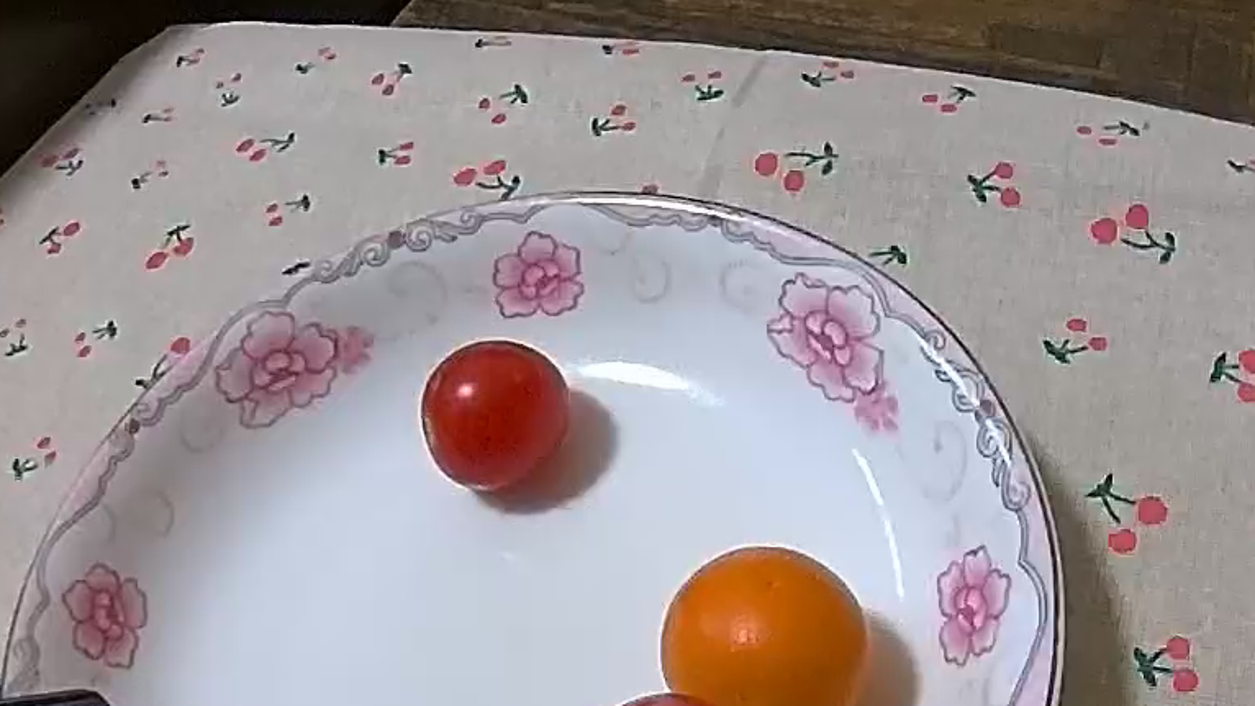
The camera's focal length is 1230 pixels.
Does the loose tomato at pixel (493,418) measure under 1.2 cm across? Return a boolean.
false

Which way does the orange fruit at pixel (764,651) have to go in the picture to reach the loose tomato at pixel (493,418)? Up or down?
up

To put the orange fruit at pixel (764,651) where the loose tomato at pixel (493,418) is, should it go right or left in the photo?
left

